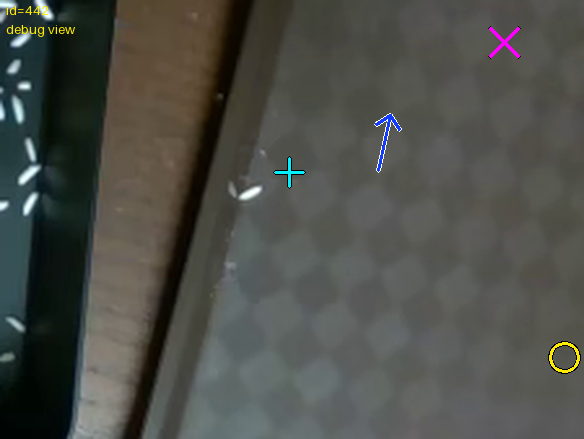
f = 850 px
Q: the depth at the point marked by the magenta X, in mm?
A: 255 millimetres
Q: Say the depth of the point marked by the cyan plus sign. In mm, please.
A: 238 millimetres
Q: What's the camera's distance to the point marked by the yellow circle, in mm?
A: 282 millimetres
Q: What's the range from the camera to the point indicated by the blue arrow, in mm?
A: 246 millimetres
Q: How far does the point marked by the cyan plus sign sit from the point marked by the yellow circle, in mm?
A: 112 millimetres
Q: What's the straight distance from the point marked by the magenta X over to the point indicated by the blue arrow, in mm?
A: 39 millimetres
